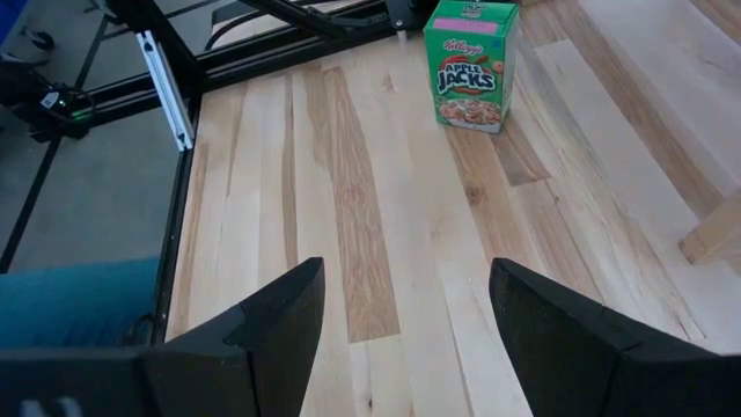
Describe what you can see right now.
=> I see my two dark gripper fingers over a wooden table with a small cereal box near the far edge, a black metal frame to the left, and a bit of blue fabric at the lower left.
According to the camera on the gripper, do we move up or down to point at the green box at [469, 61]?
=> Up
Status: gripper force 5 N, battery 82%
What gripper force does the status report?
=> The reported gripper force is 5 N.
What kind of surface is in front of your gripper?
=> A light wooden tabletop
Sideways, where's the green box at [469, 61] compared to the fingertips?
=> Right 7.7 cm
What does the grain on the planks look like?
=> The planks have streaky grain in mixed pale and brown tones, with a few darker knots.
